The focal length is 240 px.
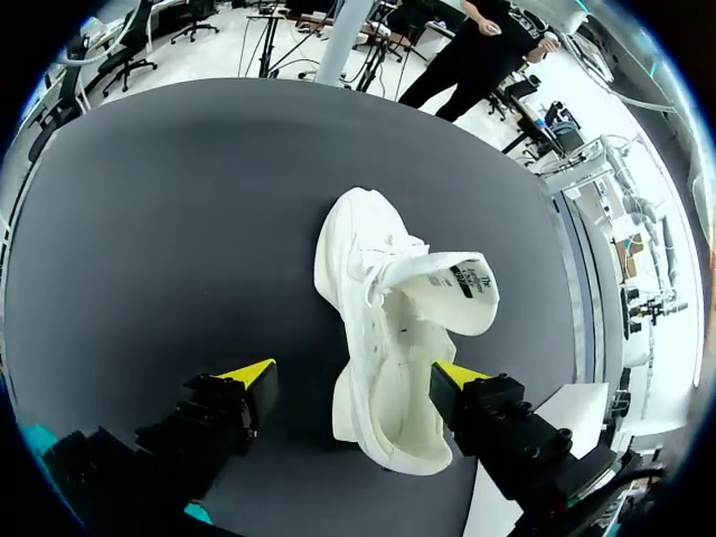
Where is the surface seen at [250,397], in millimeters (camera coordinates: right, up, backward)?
(-40, -47, -75)

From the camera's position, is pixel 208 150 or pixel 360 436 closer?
pixel 360 436

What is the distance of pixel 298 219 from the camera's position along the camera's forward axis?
26.5cm

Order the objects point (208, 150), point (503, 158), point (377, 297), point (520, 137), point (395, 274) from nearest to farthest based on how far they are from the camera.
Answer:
point (395, 274) → point (377, 297) → point (208, 150) → point (503, 158) → point (520, 137)

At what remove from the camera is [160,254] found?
199 millimetres

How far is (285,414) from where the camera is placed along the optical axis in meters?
0.20

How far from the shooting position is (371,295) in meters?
0.16

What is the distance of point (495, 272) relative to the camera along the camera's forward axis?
0.36m

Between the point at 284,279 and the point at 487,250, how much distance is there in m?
0.33

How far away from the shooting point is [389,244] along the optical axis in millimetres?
207

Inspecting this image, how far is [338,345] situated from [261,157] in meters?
0.26

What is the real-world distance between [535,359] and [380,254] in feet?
1.40

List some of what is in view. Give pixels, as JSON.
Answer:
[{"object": "shoe", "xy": [386, 324]}]

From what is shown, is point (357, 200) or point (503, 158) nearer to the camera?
point (357, 200)

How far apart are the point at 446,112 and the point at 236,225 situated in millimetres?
1556

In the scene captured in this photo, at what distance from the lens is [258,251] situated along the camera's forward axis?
24.1 centimetres

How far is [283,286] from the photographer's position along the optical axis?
0.24 meters

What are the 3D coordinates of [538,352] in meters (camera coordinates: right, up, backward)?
(0.382, -0.164, -0.363)
